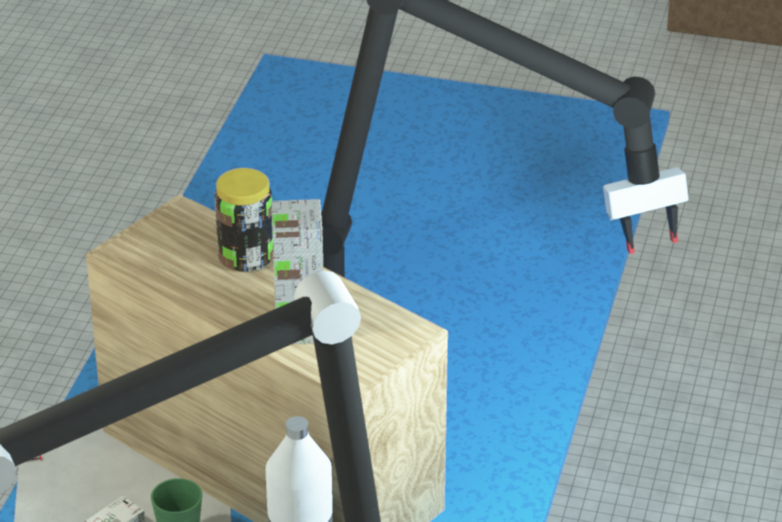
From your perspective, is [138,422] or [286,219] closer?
[286,219]

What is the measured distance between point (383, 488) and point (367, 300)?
26.2 cm

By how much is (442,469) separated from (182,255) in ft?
1.59

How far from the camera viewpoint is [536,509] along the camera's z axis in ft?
11.40

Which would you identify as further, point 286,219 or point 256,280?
point 256,280

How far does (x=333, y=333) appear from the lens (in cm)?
289.6

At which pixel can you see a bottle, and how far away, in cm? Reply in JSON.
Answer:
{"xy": [298, 478], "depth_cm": 316.3}

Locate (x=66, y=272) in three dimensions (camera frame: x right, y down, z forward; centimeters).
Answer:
(-70.6, 2.4, 517.6)

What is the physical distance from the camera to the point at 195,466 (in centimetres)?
348.8

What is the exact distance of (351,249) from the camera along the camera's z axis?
3.98 meters

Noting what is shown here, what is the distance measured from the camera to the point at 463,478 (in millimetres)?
3529

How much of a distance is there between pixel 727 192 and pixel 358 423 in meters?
2.55

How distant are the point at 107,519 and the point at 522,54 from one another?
0.91 m

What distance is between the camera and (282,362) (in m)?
3.22

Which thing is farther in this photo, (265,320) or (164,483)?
(164,483)

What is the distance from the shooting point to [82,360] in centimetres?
493.2

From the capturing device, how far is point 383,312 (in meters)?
3.31

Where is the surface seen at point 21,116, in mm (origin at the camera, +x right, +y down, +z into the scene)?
(-880, -344, 5666)
